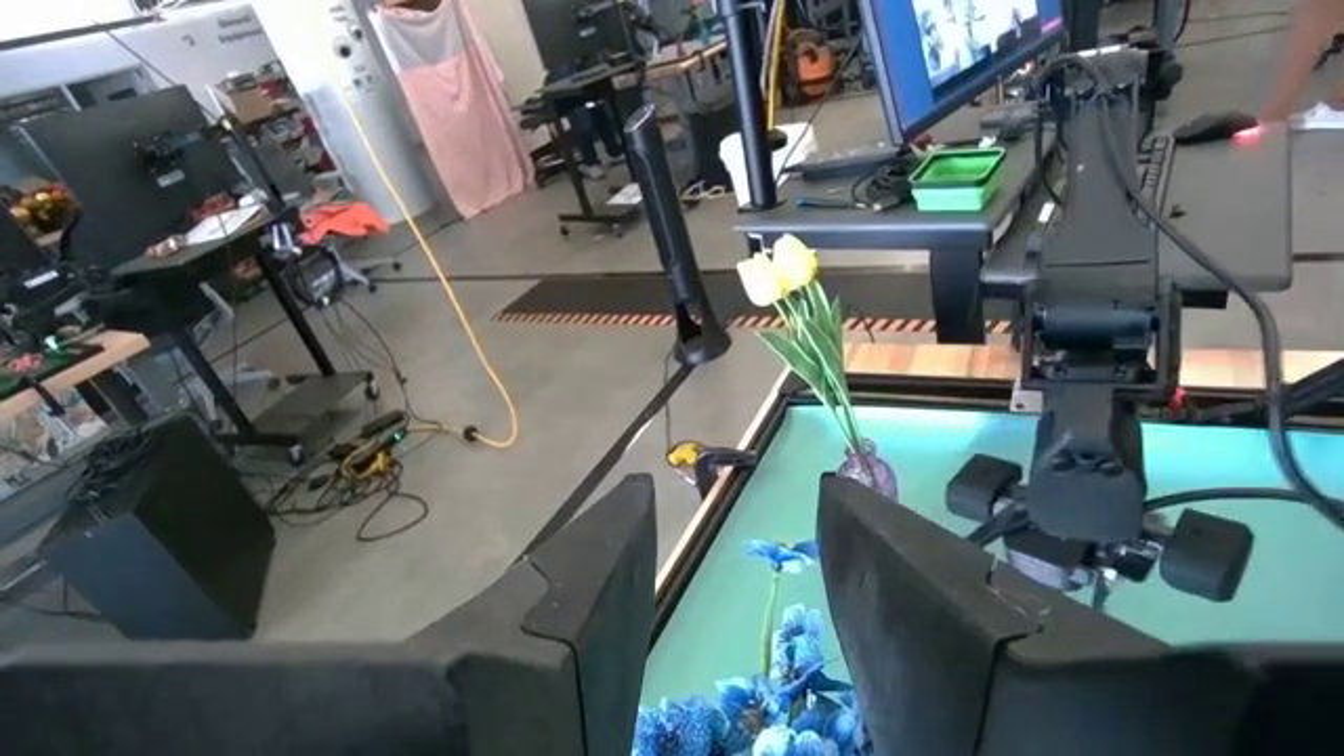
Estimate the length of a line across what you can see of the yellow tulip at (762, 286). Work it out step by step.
Actual size ≈ 4.6 cm
Edges: (751, 256), (770, 305)
Size in pixels = √((770 - 751)² + (305 - 256)²) = 53 px
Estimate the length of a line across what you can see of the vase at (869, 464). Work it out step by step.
Actual size ≈ 5.3 cm
Edges: (847, 454), (895, 476)
Size in pixels = √((895 - 847)² + (476 - 454)²) = 53 px
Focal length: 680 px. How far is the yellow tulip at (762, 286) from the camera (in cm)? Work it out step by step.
Depth = focal length · actual size / size in pixels = 680 · 4.6 / 53 = 59.0 cm
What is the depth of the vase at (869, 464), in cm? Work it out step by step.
Depth = focal length · actual size / size in pixels = 680 · 5.3 / 53 = 68.0 cm
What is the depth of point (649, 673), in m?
0.646
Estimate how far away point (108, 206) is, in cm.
250.7
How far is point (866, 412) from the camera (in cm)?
85.7
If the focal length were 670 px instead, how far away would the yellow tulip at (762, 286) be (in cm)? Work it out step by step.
Depth = focal length · actual size / size in pixels = 670 · 4.6 / 53 = 58.2 cm
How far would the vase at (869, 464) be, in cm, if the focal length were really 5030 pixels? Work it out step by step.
Depth = focal length · actual size / size in pixels = 5030 · 5.3 / 53 = 503.0 cm
